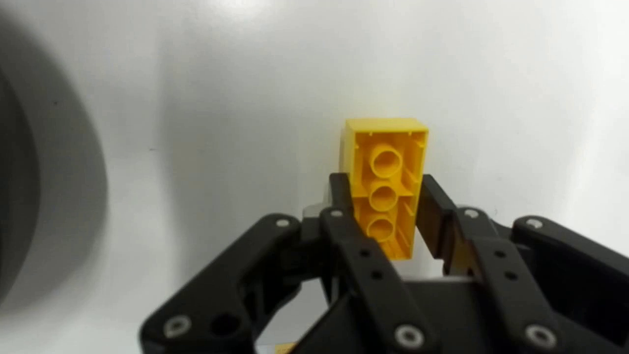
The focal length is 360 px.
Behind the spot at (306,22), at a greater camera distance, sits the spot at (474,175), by 3.0 cm.
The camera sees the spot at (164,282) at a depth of 18.7 cm.
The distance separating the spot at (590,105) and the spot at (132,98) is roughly 22.6 cm.
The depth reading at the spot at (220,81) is 16.3 cm.
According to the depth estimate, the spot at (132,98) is 16.1 cm from the camera.
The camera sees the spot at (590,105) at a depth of 18.7 cm.
